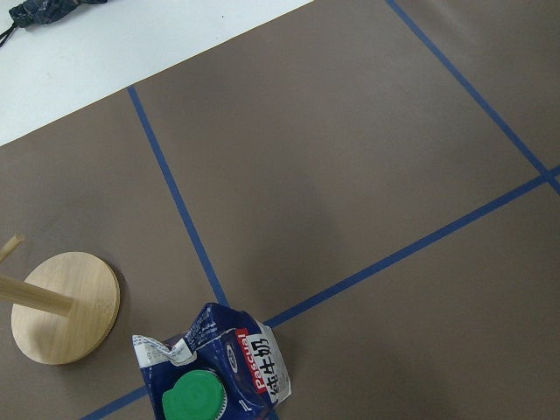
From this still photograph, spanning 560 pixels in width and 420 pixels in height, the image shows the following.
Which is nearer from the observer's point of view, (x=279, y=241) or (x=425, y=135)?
(x=279, y=241)

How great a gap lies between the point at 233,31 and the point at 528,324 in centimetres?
59.6

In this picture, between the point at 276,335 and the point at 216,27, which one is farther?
the point at 216,27

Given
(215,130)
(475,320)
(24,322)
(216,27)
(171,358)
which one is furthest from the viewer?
(216,27)

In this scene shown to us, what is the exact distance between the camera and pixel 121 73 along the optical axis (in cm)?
67.7

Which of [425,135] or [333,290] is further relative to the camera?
[425,135]

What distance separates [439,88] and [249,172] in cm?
27.2

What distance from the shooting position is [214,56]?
59.8cm

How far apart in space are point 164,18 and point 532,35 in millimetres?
579

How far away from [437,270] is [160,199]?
0.34m

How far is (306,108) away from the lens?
54.5 cm

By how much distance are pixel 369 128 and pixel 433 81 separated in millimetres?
111

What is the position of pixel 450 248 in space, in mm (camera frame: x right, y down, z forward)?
(189, 41, 453)

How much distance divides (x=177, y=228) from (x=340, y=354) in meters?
0.24

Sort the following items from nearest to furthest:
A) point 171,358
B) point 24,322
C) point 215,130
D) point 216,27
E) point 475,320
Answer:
point 171,358 → point 475,320 → point 24,322 → point 215,130 → point 216,27

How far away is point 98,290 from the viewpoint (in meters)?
0.47

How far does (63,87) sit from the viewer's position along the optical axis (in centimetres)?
67.9

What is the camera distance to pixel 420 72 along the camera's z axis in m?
0.55

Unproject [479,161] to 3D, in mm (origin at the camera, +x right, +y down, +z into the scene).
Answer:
(240, -61, 489)

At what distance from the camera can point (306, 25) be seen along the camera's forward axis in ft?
1.97

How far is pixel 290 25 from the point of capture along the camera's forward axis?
0.60 metres

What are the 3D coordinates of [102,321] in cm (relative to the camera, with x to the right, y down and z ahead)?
(-19.7, 12.1, 45.2)

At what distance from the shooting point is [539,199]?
46.4 cm
